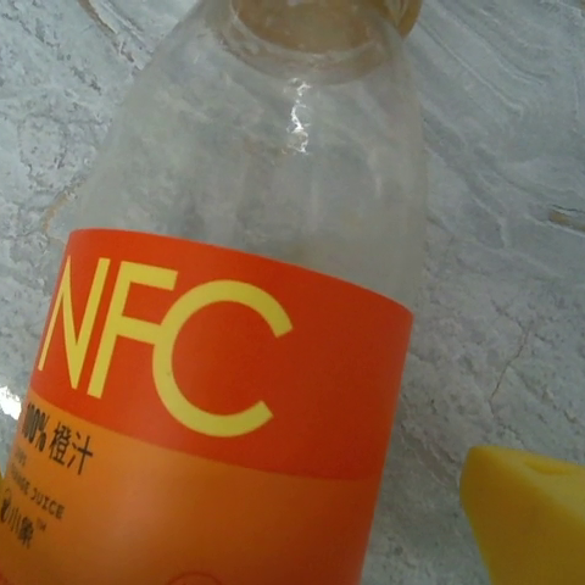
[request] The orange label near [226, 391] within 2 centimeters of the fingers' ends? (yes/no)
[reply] No.
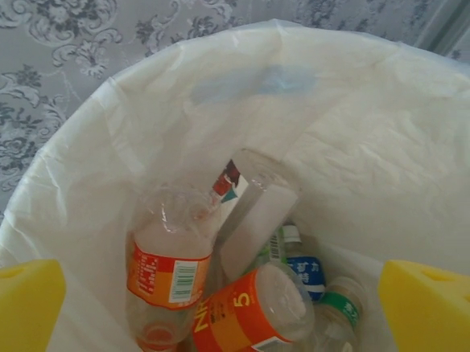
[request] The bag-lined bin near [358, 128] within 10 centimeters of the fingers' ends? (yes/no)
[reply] No.
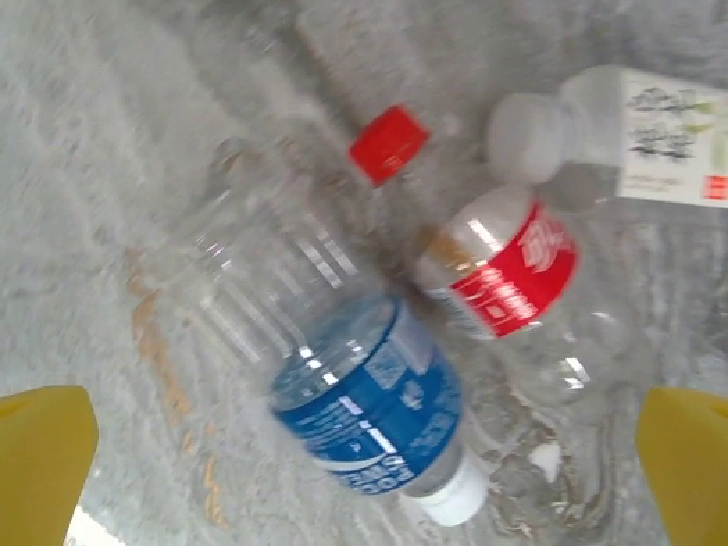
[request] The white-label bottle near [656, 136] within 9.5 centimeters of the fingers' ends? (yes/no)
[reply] No.
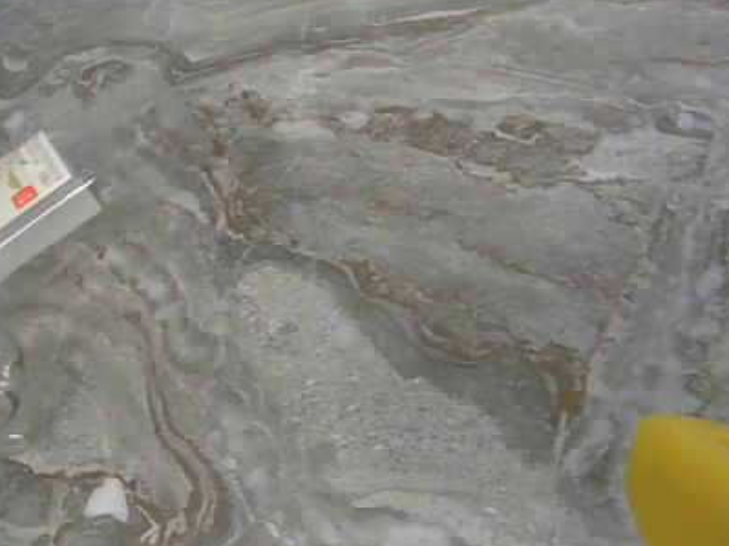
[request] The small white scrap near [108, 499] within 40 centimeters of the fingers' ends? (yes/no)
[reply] Yes.
